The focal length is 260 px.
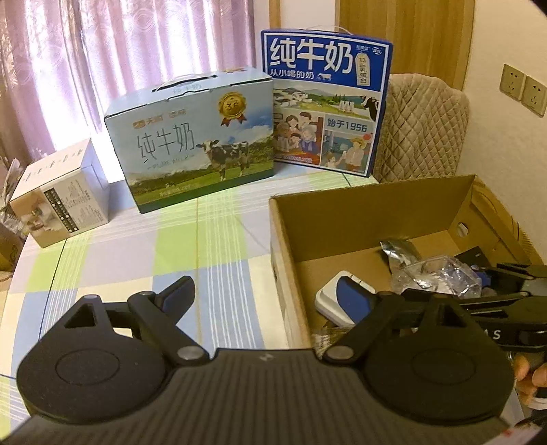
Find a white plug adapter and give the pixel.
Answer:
[325,297]

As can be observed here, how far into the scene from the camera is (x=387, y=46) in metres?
0.31

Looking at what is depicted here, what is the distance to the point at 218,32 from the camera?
94.6 cm

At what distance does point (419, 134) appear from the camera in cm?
55.8

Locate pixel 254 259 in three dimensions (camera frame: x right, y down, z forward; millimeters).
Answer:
(-19, 58, 365)

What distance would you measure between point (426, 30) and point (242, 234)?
2.191ft

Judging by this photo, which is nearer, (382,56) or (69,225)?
(382,56)

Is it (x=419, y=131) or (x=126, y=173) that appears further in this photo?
(x=419, y=131)

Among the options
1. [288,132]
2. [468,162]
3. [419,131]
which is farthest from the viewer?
[468,162]

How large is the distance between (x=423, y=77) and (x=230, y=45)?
2.944ft

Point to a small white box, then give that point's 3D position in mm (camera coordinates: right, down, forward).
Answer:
[58,202], at (-368, -28, 338)

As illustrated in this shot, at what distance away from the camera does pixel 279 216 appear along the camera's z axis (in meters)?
0.24

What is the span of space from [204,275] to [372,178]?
0.38 meters

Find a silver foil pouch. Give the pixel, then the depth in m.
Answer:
(399,250), 0.304 m

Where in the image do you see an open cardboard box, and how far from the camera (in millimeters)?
(373,208), 302 millimeters

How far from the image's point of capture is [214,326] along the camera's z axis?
0.29m

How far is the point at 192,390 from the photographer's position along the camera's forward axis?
4.5 centimetres

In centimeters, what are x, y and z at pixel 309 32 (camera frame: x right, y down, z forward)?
(6.9, -30.6, 33.4)

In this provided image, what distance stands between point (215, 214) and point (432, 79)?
63.4cm

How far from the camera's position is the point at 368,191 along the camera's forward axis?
11.00 inches

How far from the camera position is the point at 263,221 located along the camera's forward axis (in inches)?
16.43
